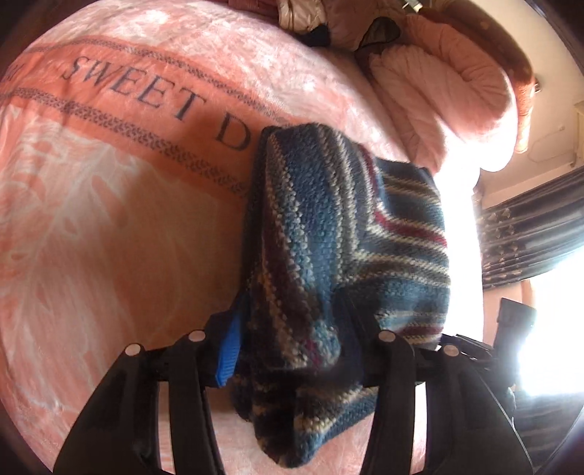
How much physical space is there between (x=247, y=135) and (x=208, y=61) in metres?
0.124

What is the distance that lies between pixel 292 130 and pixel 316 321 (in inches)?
5.30

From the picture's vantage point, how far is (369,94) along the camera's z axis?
438 mm

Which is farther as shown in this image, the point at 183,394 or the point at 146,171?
the point at 146,171

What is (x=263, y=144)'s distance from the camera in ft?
0.626

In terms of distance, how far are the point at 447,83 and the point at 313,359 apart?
0.551 meters

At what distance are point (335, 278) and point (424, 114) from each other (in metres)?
0.479

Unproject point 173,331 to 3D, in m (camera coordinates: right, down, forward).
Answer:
(-0.081, 0.062, 0.125)

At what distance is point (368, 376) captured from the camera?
0.063 meters

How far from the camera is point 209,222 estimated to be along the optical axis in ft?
0.528

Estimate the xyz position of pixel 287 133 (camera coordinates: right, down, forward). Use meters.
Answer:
(-0.005, -0.080, 0.154)

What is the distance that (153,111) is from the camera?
0.469 ft

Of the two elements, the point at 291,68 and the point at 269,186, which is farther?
the point at 291,68

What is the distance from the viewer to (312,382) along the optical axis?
0.380 feet

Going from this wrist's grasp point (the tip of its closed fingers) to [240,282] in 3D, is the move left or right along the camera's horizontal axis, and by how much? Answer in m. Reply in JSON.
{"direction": "left", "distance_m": 0.040}

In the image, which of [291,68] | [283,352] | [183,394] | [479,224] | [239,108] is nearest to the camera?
[183,394]

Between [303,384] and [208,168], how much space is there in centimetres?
17.4

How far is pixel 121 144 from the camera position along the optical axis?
12.4 centimetres

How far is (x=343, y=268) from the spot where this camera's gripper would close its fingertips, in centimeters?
3.8

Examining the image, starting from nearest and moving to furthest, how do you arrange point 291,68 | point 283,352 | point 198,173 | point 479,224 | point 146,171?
1. point 283,352
2. point 146,171
3. point 198,173
4. point 291,68
5. point 479,224

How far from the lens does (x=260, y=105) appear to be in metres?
0.219

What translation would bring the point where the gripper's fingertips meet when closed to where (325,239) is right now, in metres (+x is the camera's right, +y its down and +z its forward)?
(0.019, -0.035, 0.005)

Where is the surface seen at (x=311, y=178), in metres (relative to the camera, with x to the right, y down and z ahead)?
(0.012, -0.040, 0.144)

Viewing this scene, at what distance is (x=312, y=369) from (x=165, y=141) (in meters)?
0.197

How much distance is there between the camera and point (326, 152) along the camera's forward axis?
0.155 metres

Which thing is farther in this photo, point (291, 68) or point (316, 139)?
point (291, 68)

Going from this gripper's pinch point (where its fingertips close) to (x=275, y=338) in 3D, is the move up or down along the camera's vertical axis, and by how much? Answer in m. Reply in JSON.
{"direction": "down", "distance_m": 0.020}
